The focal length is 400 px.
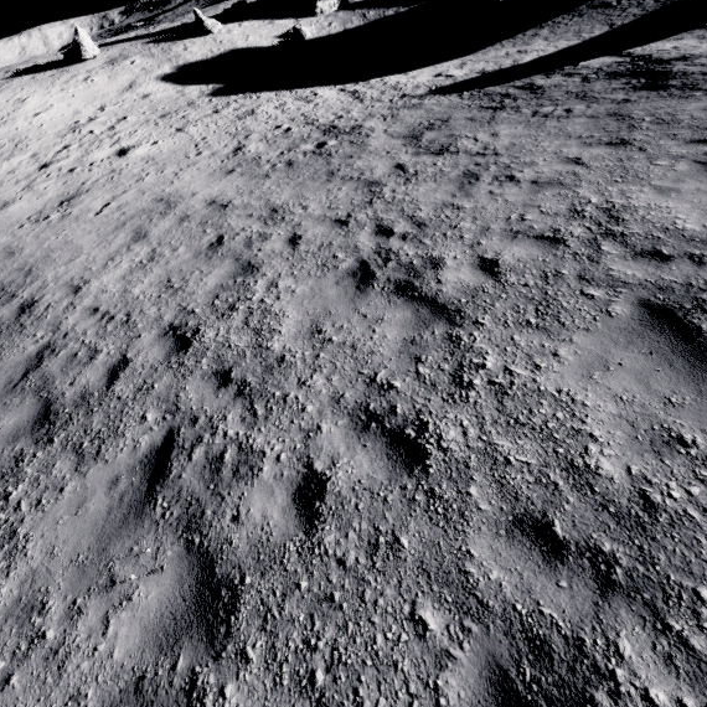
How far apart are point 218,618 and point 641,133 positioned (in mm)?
10889

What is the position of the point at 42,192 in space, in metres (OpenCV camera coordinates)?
(-11.06, -5.71, 14.18)

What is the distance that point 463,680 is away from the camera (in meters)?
2.54

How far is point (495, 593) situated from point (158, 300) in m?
7.13

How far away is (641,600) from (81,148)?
2314 cm

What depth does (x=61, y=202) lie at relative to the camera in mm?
13204

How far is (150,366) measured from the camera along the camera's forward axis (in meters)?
5.97

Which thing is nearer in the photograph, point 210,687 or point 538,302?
point 210,687

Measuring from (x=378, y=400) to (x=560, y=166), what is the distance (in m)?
6.70

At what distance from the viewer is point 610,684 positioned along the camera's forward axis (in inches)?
92.4

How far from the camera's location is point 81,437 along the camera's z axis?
5.20 m

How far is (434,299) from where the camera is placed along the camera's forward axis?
5.59 m

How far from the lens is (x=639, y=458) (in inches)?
128

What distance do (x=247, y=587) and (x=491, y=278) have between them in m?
4.76

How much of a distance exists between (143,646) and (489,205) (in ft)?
25.8

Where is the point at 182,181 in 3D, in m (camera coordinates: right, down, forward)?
(-5.57, -5.61, 13.04)

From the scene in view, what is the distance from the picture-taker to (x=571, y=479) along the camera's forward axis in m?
3.27

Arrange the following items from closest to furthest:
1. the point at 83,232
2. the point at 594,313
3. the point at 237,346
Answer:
the point at 594,313 → the point at 237,346 → the point at 83,232

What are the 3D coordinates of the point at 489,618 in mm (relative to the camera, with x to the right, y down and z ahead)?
(944, 1841, 2734)

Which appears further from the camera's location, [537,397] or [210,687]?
[537,397]

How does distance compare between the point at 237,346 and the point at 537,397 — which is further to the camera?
the point at 237,346

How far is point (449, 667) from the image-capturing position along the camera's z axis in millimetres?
2599

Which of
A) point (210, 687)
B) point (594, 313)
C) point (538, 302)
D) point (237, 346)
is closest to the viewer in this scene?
point (210, 687)
